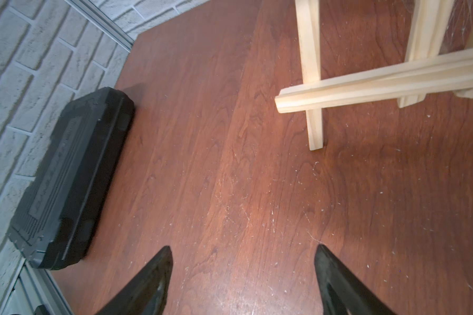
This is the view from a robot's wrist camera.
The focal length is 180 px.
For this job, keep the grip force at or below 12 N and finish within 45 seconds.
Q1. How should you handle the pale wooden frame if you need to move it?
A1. Grip one of its wooden bars firmly and move it slowly so it doesn't tip over.

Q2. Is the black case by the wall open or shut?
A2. The black case is shut.

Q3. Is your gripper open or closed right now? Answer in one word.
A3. Open

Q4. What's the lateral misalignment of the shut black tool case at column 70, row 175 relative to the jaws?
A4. left 35.7 cm

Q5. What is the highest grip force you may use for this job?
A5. 12 N

